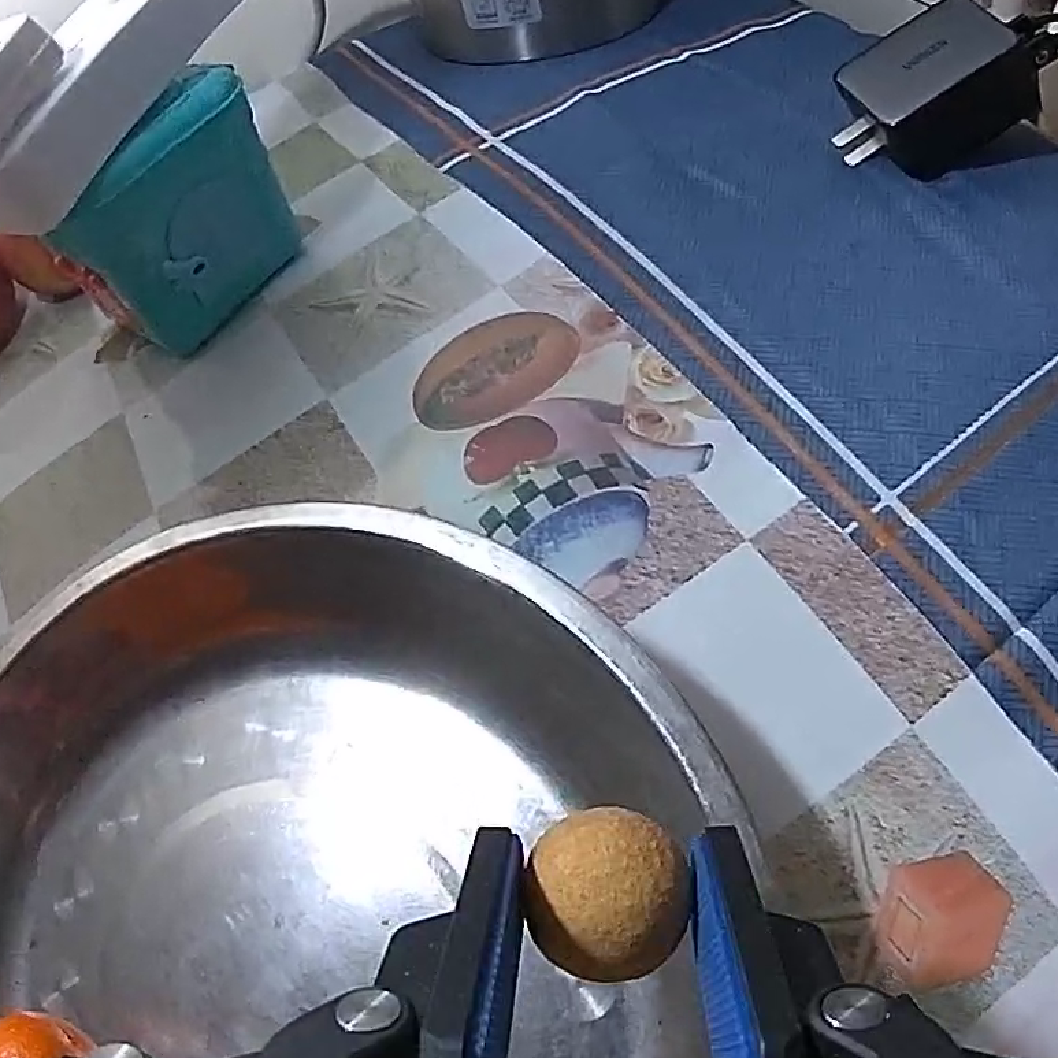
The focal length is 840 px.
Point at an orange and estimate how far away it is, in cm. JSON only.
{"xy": [19, 1046], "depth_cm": 14.8}
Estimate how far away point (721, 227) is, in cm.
25.8
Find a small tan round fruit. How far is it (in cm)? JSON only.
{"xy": [604, 879], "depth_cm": 11.2}
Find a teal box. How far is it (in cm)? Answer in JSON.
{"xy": [186, 223], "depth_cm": 23.4}
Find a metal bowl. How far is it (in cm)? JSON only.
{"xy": [247, 749], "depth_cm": 20.4}
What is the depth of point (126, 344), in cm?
28.4
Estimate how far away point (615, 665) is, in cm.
16.5
